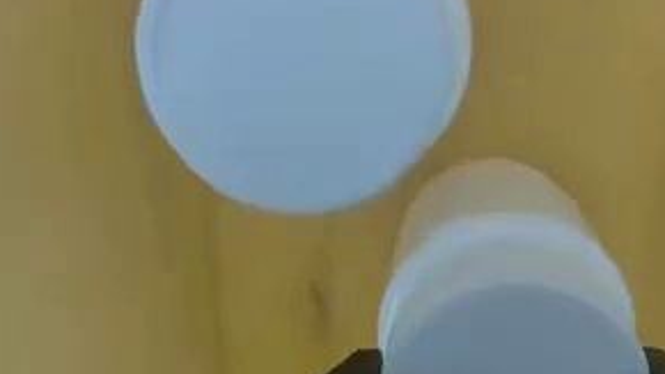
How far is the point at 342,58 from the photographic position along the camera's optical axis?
0.081 meters

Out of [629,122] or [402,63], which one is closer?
[402,63]

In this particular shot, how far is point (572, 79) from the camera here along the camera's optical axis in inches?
5.72

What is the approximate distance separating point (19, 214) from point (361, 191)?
117 mm

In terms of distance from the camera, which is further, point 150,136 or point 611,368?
point 150,136

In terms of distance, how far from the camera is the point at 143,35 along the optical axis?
0.085 meters

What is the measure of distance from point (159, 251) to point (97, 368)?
3.6 centimetres

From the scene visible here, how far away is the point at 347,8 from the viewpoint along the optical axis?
3.12 inches

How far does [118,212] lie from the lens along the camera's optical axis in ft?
0.563

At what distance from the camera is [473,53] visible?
148 mm

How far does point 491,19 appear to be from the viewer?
0.145 meters

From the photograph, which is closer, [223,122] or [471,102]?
[223,122]

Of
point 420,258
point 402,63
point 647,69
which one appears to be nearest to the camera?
point 402,63

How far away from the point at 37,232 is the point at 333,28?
0.393 feet

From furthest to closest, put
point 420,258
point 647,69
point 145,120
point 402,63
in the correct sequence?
1. point 145,120
2. point 647,69
3. point 420,258
4. point 402,63

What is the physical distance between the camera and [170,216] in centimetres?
16.9

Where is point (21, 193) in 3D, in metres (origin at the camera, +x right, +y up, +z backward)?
(-0.068, -0.002, -0.175)

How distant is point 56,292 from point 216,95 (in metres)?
0.114

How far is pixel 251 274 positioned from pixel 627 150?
8.6 cm

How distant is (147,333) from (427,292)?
0.346 feet

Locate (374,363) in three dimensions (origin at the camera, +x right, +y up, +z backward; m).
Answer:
(0.006, -0.023, -0.096)

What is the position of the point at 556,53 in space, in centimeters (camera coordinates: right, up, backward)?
(4.4, 2.6, -14.5)

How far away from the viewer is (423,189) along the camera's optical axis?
15.3cm
